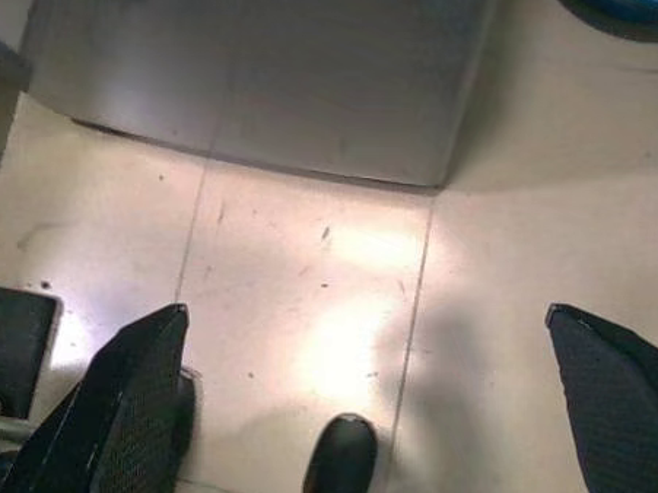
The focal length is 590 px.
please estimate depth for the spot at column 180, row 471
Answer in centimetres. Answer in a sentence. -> That's 68.6 cm.
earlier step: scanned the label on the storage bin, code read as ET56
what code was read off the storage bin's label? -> ET56
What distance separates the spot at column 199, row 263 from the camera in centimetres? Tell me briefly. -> 72.8 cm.
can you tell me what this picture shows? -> it's a downward view of a pale tiled floor with a big grey object at the top, the tip of a dark shoe at the bottom and dark gripper fingers at the sides.
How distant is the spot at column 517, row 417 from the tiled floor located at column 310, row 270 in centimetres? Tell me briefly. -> Somewhere around 28.9 cm.
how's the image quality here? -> a bit blurry, with bright glare
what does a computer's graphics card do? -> it handles the calculations needed to draw images on the screen.
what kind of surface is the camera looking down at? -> a pale, shiny tiled floor
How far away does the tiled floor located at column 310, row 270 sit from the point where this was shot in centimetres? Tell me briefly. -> Depth: 71.7 cm.
